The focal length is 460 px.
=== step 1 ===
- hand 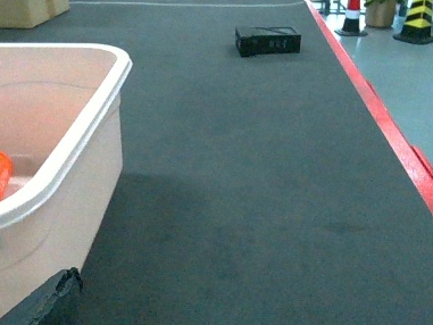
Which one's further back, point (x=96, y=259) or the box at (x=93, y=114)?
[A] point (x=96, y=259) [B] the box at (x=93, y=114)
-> [A] point (x=96, y=259)
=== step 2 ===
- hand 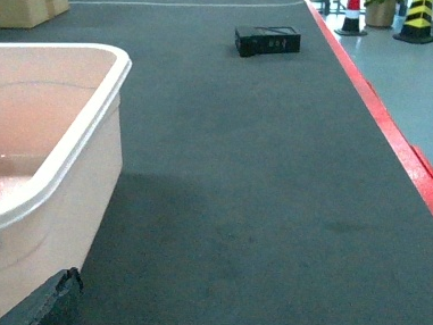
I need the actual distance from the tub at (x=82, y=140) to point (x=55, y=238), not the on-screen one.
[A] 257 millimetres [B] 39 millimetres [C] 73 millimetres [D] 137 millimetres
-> [C] 73 millimetres
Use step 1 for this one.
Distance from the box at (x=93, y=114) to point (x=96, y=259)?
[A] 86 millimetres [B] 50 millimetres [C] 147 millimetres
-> [C] 147 millimetres
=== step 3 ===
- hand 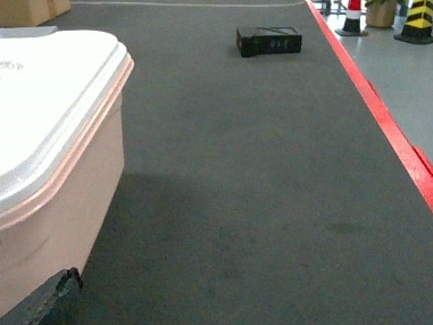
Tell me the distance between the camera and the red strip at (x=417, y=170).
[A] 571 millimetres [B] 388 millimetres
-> [A] 571 millimetres
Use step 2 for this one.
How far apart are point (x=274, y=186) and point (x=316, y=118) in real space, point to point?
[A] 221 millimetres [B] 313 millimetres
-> [A] 221 millimetres
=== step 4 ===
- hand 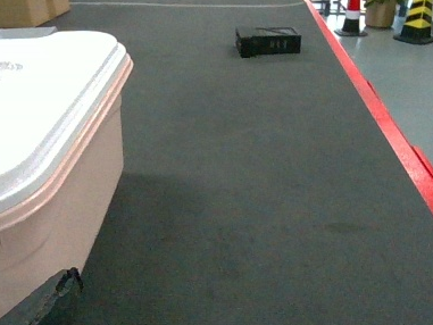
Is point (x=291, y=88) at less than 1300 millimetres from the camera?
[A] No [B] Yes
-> [B] Yes
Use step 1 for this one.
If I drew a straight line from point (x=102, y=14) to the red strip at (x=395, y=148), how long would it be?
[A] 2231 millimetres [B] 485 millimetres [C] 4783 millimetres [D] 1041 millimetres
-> [D] 1041 millimetres
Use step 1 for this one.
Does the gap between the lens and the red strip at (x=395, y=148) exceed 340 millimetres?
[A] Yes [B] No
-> [A] Yes
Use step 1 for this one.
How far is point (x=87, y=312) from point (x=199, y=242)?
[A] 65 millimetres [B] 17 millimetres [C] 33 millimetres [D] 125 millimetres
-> [D] 125 millimetres
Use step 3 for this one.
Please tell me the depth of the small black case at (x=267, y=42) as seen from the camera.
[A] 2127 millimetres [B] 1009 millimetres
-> [B] 1009 millimetres
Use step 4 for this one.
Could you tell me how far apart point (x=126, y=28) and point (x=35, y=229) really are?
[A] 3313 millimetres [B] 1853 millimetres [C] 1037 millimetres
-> [C] 1037 millimetres
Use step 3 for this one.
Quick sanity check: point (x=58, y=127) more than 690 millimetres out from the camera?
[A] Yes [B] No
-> [B] No
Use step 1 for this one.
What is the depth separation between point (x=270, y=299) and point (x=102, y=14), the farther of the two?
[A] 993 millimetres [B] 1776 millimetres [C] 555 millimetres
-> [A] 993 millimetres
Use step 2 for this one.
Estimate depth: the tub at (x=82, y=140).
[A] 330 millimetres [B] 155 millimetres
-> [A] 330 millimetres
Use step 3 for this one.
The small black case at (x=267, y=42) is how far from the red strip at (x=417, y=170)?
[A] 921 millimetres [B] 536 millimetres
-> [B] 536 millimetres
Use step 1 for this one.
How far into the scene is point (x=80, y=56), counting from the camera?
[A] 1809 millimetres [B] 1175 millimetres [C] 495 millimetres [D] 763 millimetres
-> [C] 495 millimetres
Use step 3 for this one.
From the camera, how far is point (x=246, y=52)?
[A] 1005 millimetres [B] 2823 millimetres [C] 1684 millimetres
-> [A] 1005 millimetres
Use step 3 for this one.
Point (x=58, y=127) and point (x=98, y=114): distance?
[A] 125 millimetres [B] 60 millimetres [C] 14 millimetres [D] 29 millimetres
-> [B] 60 millimetres
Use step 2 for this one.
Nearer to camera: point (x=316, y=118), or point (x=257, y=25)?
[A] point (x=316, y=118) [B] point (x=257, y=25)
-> [A] point (x=316, y=118)
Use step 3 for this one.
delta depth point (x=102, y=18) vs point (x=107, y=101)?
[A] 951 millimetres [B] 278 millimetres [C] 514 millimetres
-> [A] 951 millimetres
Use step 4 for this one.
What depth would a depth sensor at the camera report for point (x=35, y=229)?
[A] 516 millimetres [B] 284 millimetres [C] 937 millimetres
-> [B] 284 millimetres
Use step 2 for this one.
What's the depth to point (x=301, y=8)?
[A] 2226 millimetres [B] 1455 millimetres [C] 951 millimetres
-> [B] 1455 millimetres
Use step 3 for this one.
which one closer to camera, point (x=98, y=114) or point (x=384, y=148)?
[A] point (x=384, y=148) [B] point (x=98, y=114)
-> [B] point (x=98, y=114)
